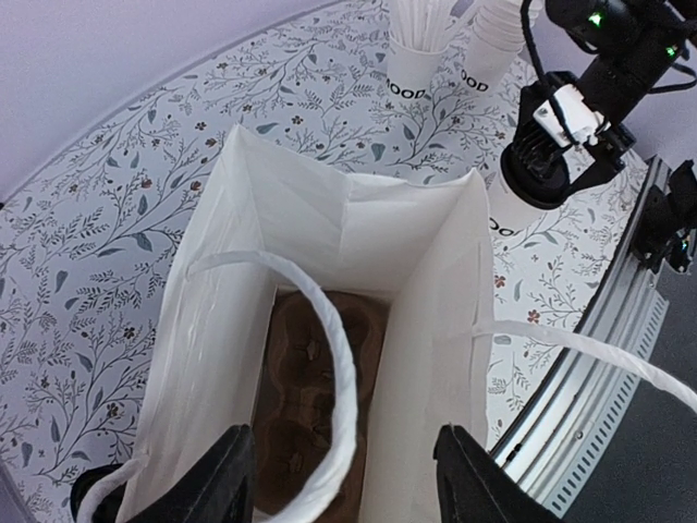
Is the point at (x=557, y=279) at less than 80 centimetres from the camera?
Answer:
yes
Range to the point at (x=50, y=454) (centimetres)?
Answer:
29.3
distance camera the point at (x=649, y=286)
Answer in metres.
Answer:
0.443
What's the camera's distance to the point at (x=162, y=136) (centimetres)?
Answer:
47.9
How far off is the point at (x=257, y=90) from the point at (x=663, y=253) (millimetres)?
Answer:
713
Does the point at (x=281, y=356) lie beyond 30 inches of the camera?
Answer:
no
